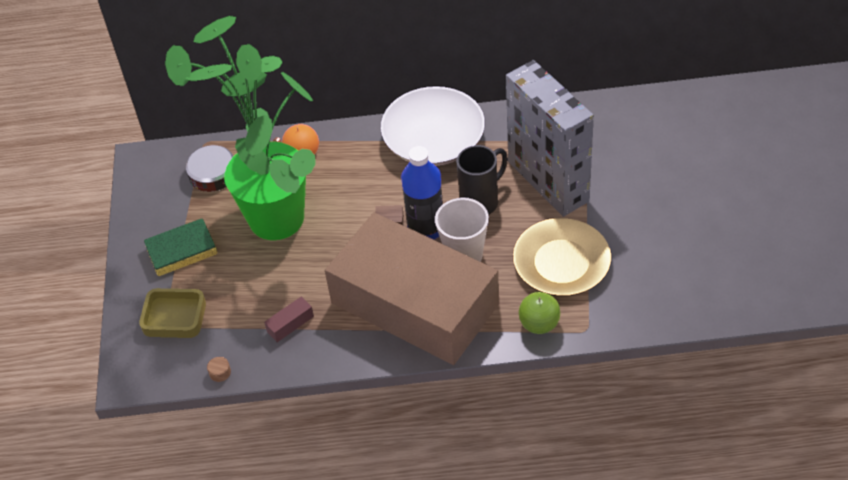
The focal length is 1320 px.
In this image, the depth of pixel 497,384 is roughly 285cm.
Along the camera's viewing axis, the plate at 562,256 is 216cm out.
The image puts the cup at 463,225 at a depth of 216cm.
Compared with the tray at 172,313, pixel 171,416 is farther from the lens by 72cm.
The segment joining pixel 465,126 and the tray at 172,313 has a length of 61cm.
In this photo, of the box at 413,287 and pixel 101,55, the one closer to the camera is the box at 413,287.
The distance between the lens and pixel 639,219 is 220cm.
